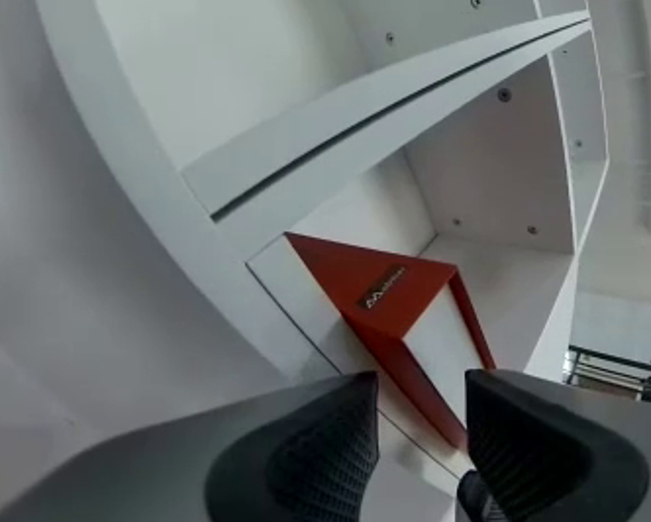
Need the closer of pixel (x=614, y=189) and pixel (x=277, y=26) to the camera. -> From the camera's viewpoint, the closer of pixel (x=614, y=189) and pixel (x=277, y=26) is pixel (x=277, y=26).
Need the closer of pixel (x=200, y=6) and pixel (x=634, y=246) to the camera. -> From the camera's viewpoint, the closer of pixel (x=200, y=6) and pixel (x=634, y=246) is pixel (x=200, y=6).
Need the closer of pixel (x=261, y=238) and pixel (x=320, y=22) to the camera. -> From the camera's viewpoint, the closer of pixel (x=261, y=238) and pixel (x=320, y=22) is pixel (x=261, y=238).
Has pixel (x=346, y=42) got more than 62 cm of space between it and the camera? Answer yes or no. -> No
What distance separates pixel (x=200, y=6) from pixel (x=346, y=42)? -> As the crow flies, pixel (x=200, y=6) to pixel (x=346, y=42) is 18.1 cm.
